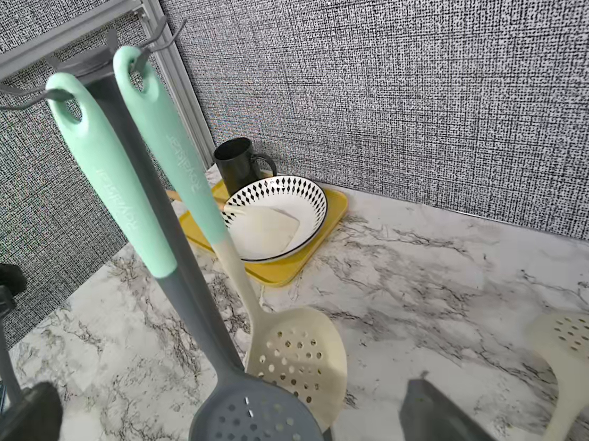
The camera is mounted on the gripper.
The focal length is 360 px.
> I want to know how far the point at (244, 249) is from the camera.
about 63.4 centimeters
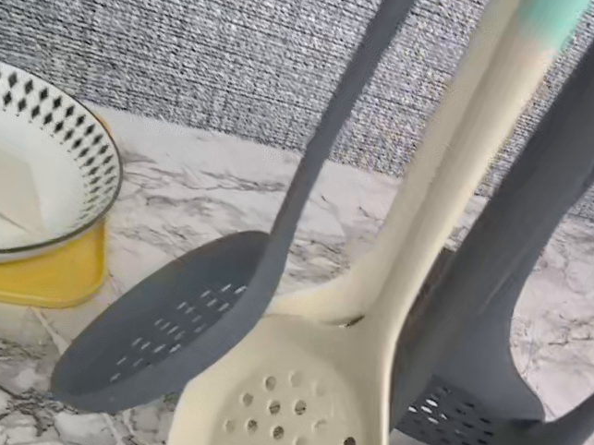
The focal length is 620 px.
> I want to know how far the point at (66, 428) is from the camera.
about 34.7 centimeters
